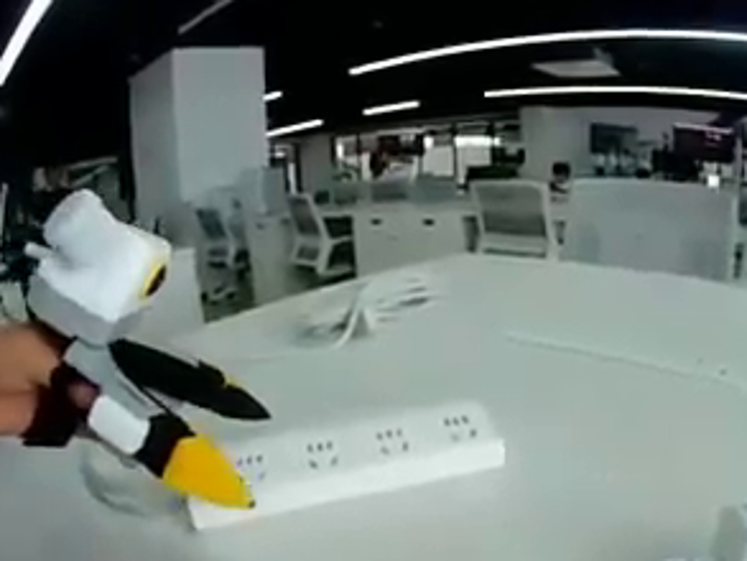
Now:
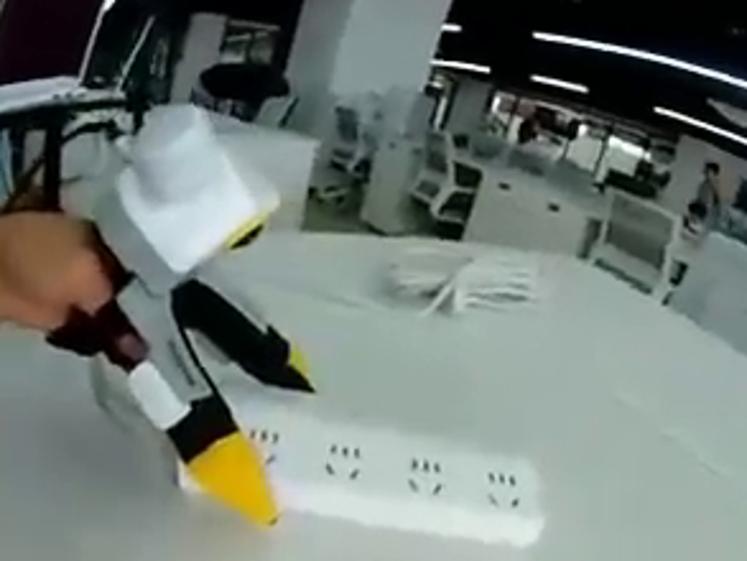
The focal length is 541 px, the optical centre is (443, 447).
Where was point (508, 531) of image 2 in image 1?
[477, 460]
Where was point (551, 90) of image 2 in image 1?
[386, 116]
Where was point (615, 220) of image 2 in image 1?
[488, 209]
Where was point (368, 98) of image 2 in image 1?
[220, 192]
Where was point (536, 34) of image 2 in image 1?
[353, 70]
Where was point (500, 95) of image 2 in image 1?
[341, 141]
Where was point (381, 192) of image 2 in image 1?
[265, 272]
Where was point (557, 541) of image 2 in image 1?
[523, 455]
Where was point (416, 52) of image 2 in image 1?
[249, 130]
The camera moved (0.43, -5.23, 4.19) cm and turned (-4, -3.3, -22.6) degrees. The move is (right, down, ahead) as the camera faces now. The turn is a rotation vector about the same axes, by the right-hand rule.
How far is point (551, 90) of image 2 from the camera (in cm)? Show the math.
Match in image 1: (386, 116)
Lens distortion: too large to triangulate
Estimated depth ~ 440.8 cm
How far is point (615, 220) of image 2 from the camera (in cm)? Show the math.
Match in image 1: (488, 209)
Lens distortion: too large to triangulate
Estimated depth ~ 245.8 cm
